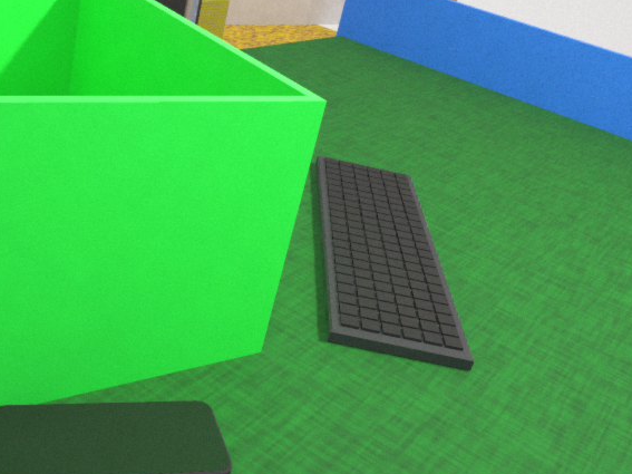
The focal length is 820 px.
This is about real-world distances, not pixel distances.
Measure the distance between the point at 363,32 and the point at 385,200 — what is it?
0.969 m

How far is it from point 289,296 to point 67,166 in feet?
1.095

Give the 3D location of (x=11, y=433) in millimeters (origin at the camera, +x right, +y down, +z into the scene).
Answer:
(-194, 125, 514)

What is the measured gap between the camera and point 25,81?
85.1 cm

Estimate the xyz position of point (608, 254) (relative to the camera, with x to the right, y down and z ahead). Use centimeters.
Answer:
(37.0, 2.3, 107.3)

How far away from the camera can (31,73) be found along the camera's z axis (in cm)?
85.1

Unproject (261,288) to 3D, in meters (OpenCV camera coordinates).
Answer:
(-0.043, 0.040, 0.643)

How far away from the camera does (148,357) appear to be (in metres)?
0.602

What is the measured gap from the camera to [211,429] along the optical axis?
56.7cm

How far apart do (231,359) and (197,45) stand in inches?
10.39

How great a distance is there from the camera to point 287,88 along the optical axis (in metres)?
0.605

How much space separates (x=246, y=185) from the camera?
58.0 centimetres

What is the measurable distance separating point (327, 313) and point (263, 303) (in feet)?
0.360

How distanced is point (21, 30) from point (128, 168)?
40.0cm

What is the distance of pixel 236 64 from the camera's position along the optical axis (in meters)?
0.649

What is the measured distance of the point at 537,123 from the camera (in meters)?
1.604

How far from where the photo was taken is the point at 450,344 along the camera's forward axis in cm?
73.7
